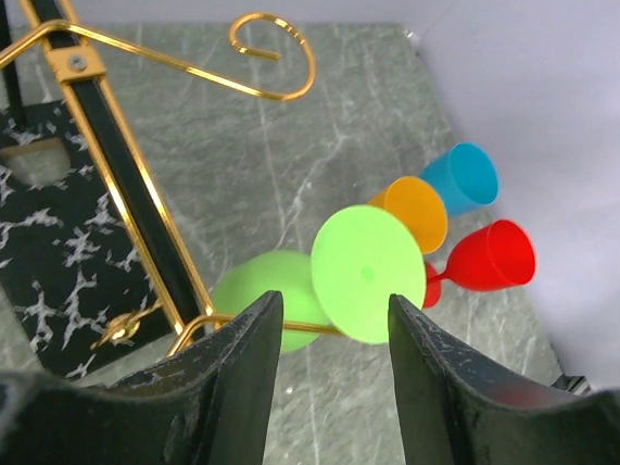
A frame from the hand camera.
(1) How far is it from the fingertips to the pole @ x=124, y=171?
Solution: 11.9 centimetres.
